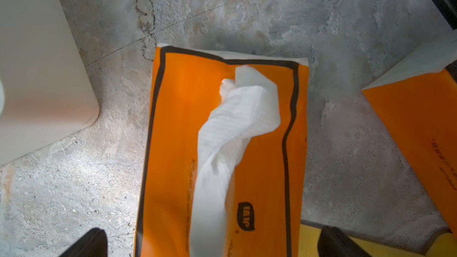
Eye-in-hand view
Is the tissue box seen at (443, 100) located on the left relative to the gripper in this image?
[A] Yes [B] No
B
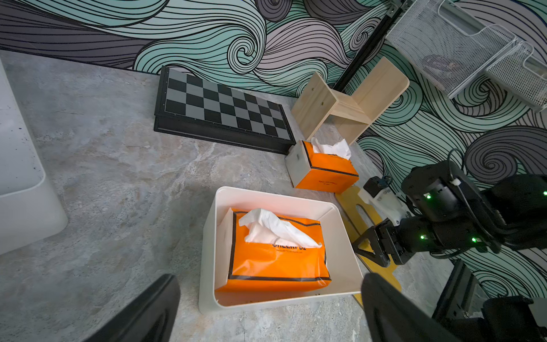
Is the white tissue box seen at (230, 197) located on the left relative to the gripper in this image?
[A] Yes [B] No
A
